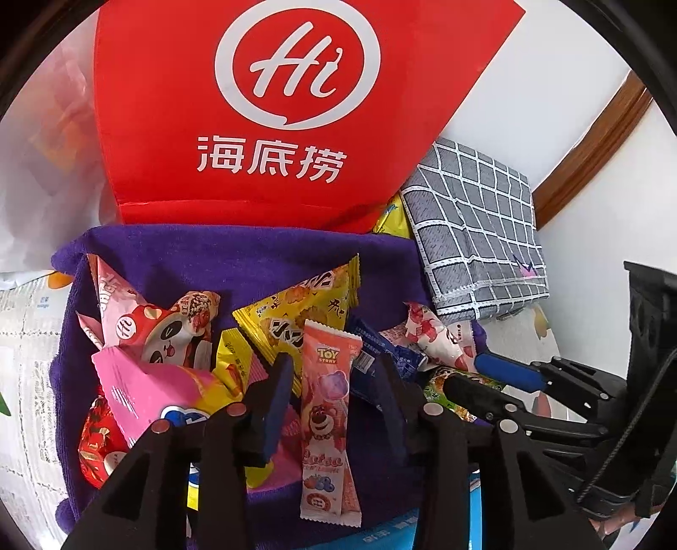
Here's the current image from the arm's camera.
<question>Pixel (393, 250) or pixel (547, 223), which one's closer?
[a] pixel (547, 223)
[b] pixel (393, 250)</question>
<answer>b</answer>
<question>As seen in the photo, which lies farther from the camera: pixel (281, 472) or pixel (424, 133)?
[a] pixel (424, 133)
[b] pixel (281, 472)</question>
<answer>a</answer>
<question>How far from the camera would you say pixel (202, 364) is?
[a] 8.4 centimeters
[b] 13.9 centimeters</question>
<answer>b</answer>
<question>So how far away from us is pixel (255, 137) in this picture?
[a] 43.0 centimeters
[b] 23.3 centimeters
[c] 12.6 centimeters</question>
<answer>c</answer>
